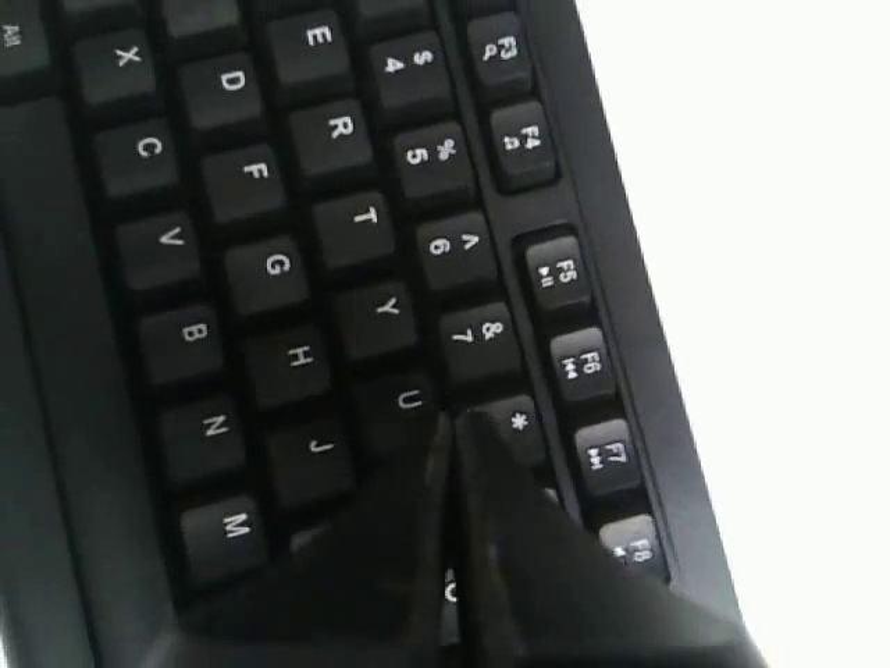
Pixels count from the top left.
> How far is the keyboard @ x=308, y=228 from the end effector fingertips? Roughly is fine. Answer in a sentence.
The keyboard @ x=308, y=228 sits 6 cm from the gripper's fingertips.
